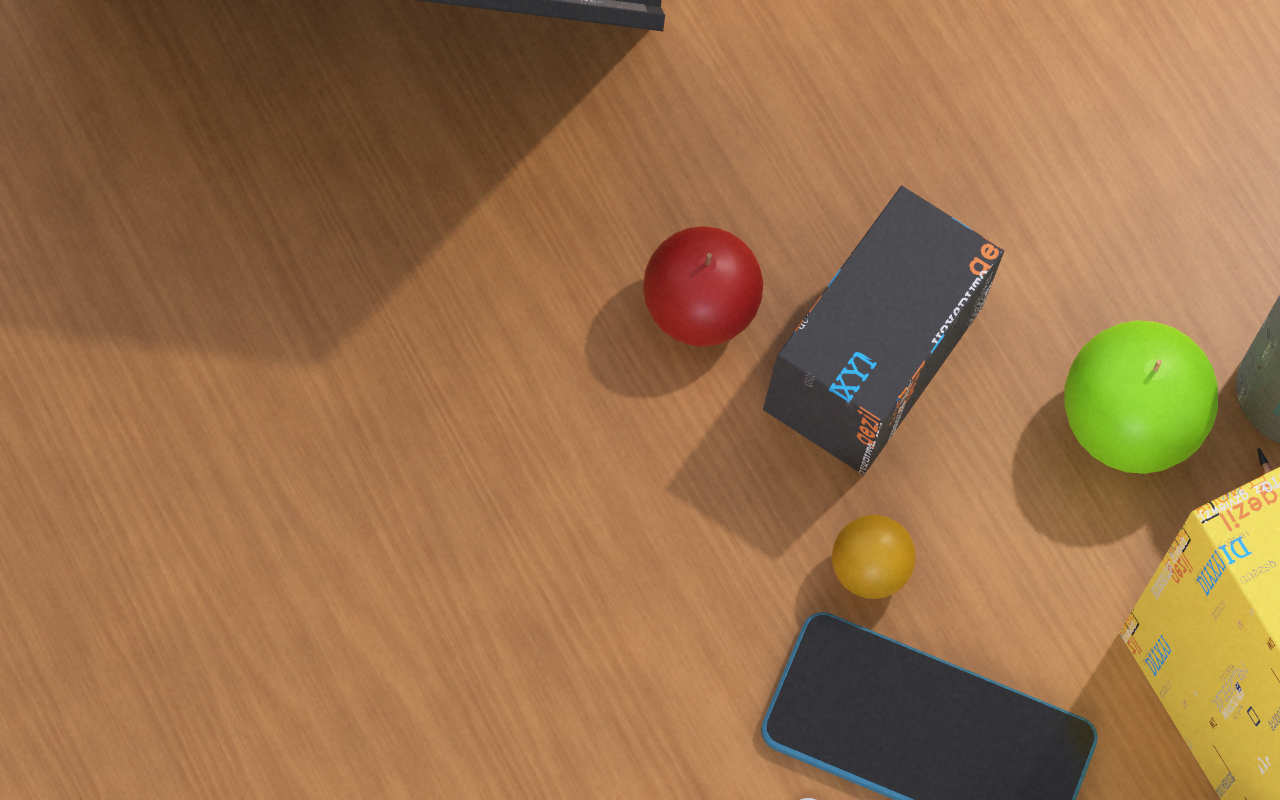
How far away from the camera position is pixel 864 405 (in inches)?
69.89

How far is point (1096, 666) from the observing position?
71.25 inches

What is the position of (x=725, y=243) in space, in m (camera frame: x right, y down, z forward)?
(0.044, -0.081, 1.827)

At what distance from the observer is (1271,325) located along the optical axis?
5.890ft

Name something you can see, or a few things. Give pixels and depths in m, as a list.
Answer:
- box (882, 329): 1.792 m

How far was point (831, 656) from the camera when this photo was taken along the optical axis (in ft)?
5.884

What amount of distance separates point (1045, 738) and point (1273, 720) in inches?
5.83

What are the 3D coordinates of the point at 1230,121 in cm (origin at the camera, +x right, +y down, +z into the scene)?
(32.4, -15.3, 193.6)

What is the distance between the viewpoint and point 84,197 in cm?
187.2

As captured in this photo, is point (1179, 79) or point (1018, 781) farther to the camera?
point (1179, 79)

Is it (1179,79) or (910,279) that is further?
(1179,79)

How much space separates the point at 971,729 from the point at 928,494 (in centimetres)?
13.1

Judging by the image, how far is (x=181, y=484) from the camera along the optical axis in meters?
1.814

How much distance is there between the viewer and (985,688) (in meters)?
1.792

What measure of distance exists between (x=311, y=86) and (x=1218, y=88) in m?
0.498

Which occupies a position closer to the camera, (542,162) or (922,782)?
(922,782)

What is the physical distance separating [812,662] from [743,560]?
67 millimetres

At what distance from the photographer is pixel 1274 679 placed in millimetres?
1649
